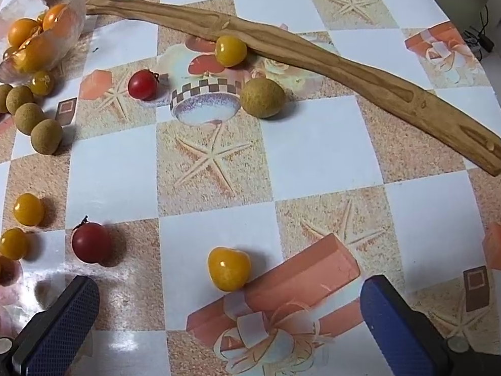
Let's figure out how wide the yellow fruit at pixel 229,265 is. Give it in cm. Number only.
2.0
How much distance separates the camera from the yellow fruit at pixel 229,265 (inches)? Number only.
5.6
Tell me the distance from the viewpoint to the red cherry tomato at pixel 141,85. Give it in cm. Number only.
19.4
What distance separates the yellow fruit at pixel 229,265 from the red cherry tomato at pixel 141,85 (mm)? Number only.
130
